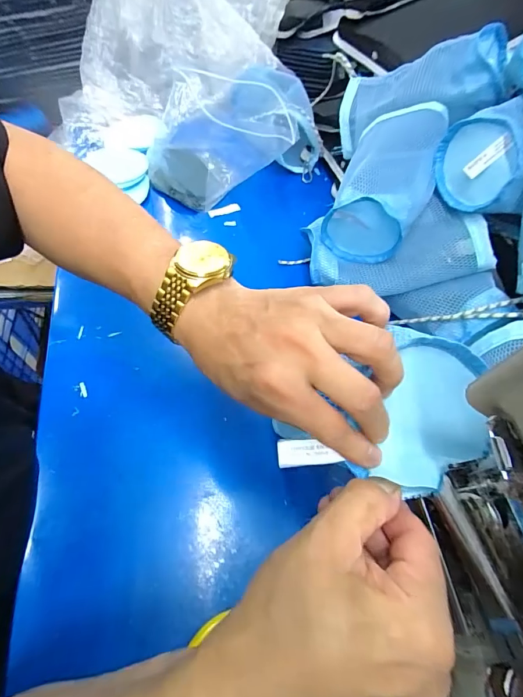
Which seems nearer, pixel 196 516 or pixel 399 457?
pixel 399 457

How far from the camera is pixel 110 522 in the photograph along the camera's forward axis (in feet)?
1.176

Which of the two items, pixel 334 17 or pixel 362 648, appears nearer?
pixel 362 648

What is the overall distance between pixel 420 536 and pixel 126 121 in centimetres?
79.4

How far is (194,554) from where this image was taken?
13.66 inches

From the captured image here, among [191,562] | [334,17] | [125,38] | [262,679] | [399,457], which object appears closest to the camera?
[262,679]

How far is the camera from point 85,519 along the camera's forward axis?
35.6 cm

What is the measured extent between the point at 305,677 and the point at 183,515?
8.92 inches

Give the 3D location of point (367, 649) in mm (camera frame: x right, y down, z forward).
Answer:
(42, 122, 163)

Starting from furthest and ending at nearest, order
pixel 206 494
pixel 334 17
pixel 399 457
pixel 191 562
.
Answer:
pixel 334 17 → pixel 206 494 → pixel 191 562 → pixel 399 457

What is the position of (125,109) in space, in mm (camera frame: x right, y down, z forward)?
(-275, -481, 698)

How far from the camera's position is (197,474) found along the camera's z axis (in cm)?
38.8

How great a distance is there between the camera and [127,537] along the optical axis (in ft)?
1.157

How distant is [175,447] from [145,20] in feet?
2.548

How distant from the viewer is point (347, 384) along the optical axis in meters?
0.193

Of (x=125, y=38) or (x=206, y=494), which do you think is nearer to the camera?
(x=206, y=494)

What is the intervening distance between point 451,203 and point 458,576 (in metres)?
0.387

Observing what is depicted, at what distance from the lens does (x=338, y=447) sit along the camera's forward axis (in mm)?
209

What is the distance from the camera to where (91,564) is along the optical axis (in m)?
0.335

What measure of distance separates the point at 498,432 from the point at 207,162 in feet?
1.905

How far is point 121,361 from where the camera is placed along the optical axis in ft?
1.449

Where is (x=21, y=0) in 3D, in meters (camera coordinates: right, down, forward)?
(-0.460, -0.664, 0.637)

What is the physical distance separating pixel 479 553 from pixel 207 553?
235 mm
